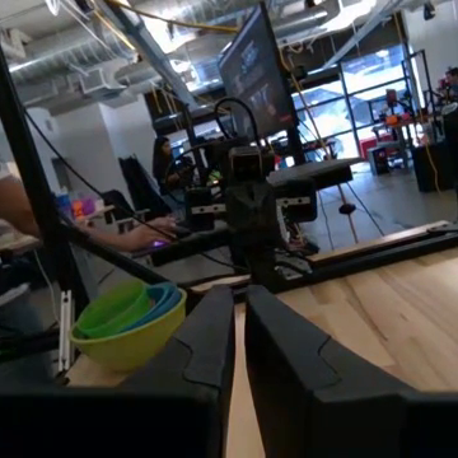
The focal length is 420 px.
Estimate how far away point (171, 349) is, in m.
0.070
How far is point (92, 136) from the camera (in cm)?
528.1
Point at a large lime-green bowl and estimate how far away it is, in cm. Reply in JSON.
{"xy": [124, 350], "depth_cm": 57.3}
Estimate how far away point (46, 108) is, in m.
5.183
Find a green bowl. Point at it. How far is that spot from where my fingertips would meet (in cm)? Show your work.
Where the fingertips would meet: at (238, 301), depth ~ 10.9 cm
Green bowl: at (115, 311), depth ~ 67.1 cm
Ahead = object depth - fingertip depth = 67.1 - 10.9 = 56.2 cm
Right of the fingertips ~ -14.5 cm
Down from the fingertips ~ 11.1 cm
Total distance = sqrt(ahead**2 + right**2 + down**2) = sqrt(56.2**2 + (-14.5)**2 + 11.1**2) = 59.1 cm
